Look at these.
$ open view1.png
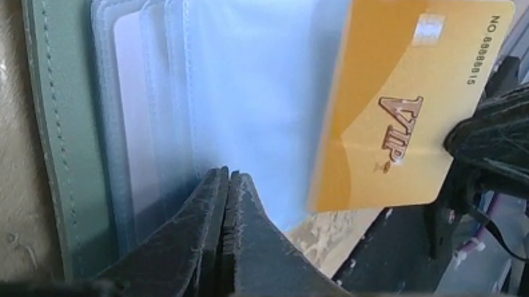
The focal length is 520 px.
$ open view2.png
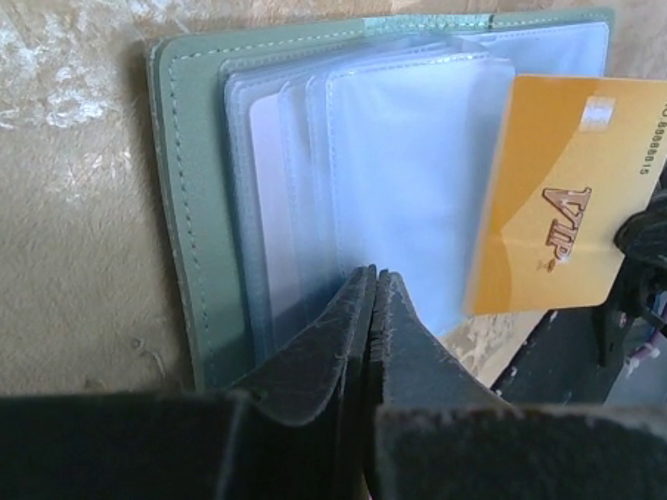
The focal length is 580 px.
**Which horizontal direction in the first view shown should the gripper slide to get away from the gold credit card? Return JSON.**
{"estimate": "left"}

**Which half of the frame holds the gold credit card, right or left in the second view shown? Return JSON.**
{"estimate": "right"}

